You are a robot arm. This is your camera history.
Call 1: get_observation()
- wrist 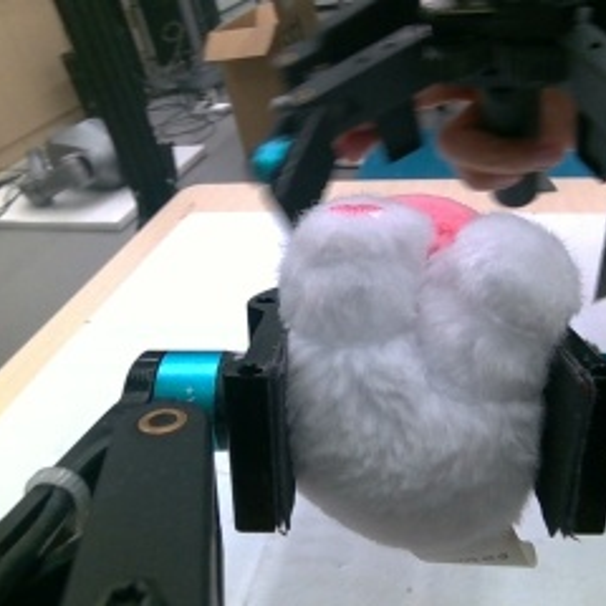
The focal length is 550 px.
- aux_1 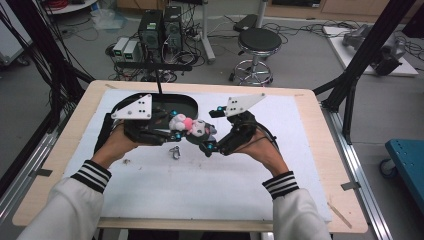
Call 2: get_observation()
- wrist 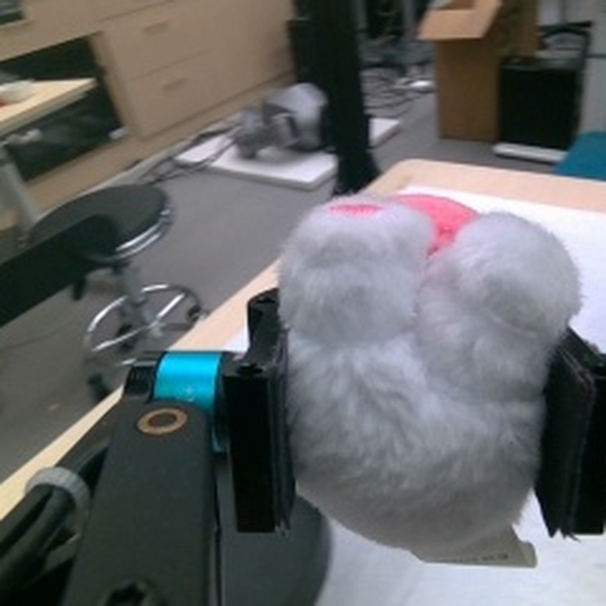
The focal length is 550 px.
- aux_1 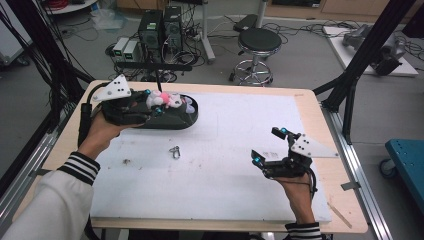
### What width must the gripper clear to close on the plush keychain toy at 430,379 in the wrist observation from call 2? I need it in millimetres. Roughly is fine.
About 39 millimetres

